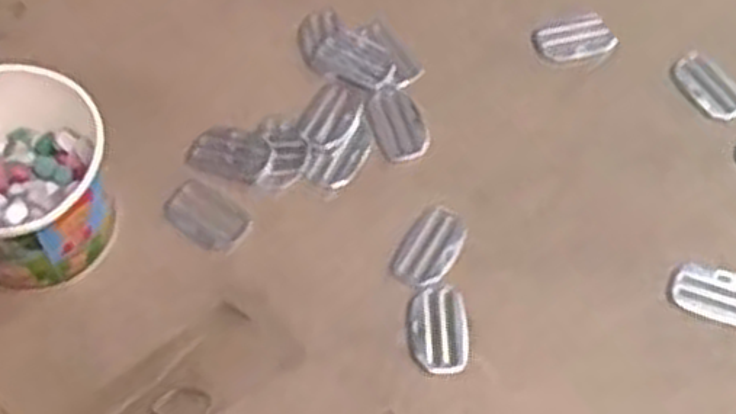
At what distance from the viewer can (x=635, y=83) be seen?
2.006 feet

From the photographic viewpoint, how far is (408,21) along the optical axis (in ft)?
2.075

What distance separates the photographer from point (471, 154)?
59.0 cm

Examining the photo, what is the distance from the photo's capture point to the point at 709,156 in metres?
0.586

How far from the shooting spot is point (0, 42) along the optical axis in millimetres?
630

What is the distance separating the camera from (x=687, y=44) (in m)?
0.627

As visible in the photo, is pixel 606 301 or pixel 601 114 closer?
pixel 606 301

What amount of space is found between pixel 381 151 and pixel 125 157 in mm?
137

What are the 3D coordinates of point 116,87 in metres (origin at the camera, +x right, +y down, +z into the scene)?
(-0.140, -0.066, 0.614)

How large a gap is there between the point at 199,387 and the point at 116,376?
0.042 metres

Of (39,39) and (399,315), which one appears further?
(39,39)

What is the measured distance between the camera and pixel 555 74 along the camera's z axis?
2.017 feet

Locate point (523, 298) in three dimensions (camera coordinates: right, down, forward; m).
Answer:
(0.078, 0.046, 0.549)

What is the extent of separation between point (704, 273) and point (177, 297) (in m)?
0.264

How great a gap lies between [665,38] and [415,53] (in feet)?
0.468

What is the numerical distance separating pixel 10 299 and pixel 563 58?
1.068 feet

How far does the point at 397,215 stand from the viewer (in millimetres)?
569

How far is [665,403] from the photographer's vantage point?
51.6 centimetres

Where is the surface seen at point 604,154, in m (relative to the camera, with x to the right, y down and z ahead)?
(0.127, -0.028, 0.590)

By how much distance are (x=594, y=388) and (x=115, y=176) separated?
10.62 inches

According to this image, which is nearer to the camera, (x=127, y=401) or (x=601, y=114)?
(x=127, y=401)
